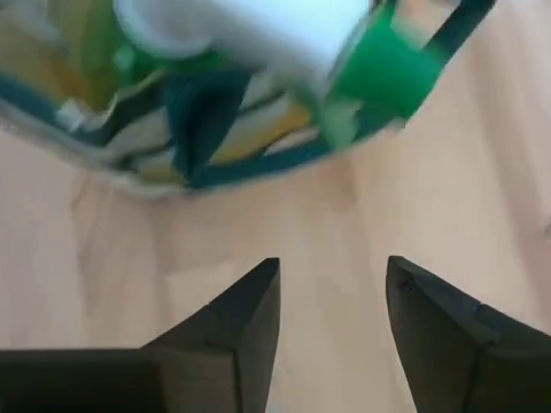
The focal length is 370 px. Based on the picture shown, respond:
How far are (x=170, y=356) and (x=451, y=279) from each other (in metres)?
0.26

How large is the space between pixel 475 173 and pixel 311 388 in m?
0.19

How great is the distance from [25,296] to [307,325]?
175 mm

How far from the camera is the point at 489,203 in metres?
0.27

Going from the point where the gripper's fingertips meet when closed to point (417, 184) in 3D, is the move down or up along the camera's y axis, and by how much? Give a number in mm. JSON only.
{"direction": "up", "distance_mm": 35}

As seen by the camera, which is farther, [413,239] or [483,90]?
[483,90]

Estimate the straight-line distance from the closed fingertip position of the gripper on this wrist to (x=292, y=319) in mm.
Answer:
145

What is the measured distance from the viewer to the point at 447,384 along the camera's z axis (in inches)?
2.73

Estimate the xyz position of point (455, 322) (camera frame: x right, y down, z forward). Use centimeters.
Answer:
(3.3, 2.1, 6.6)

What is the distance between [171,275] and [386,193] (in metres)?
0.16

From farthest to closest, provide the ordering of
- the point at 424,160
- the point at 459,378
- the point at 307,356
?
the point at 424,160 → the point at 307,356 → the point at 459,378

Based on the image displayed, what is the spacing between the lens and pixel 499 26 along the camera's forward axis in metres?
0.29

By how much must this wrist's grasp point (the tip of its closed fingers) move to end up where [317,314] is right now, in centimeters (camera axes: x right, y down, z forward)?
(1.0, 5.3, 13.5)

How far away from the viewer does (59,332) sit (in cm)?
23.4

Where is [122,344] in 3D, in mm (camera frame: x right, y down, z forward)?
(-94, 85, 234)

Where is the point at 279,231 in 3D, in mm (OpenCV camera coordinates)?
(3, 17, 252)

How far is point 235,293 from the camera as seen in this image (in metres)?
0.08

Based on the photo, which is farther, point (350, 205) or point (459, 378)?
point (350, 205)

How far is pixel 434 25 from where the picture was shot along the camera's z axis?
0.28m

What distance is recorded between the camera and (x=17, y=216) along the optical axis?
0.802 feet

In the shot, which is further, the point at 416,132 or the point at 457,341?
the point at 416,132

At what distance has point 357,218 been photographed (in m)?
0.26

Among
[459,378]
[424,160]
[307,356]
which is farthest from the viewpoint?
[424,160]

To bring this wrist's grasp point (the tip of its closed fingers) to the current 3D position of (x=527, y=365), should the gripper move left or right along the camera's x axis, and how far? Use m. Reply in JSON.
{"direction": "right", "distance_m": 0.017}

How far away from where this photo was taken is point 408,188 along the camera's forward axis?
26.2cm

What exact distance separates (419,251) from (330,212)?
0.228 ft

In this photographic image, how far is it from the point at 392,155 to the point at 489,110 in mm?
91
